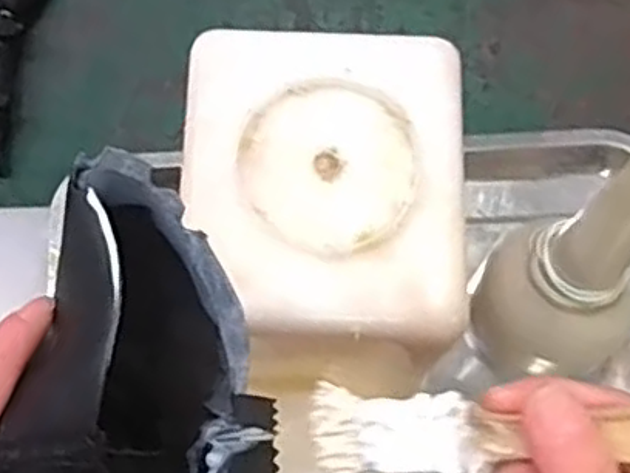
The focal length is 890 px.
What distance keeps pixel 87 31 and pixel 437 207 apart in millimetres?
395

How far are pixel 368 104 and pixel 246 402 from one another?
157mm

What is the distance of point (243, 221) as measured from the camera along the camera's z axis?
395 mm

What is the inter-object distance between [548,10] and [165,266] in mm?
499

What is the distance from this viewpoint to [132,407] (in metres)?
0.332

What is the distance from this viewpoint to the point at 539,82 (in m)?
0.696

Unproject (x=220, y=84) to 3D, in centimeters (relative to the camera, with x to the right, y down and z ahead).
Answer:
(-4.5, -7.2, 41.8)

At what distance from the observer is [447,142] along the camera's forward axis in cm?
41.3

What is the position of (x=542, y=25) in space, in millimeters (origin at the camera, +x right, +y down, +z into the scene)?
(177, -165, 718)

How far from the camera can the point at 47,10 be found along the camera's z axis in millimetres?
691

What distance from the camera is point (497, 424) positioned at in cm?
27.7

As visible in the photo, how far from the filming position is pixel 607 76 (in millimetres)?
690

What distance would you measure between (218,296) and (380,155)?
117 mm

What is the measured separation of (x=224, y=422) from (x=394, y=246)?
0.380 feet

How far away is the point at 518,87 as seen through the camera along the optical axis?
69.7 cm

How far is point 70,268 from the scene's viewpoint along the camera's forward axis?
0.287 m

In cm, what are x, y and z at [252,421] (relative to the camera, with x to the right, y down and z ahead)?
(-2.3, 6.7, 32.6)

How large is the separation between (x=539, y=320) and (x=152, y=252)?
10.31 inches
